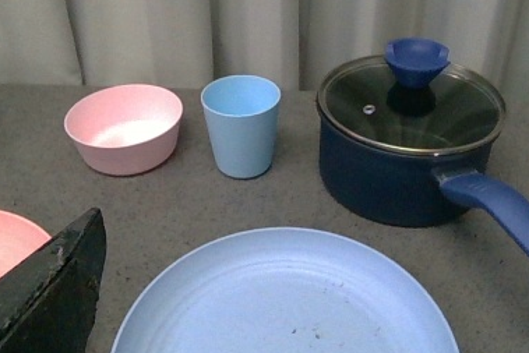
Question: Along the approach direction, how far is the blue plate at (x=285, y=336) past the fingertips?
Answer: Around 7.2 inches.

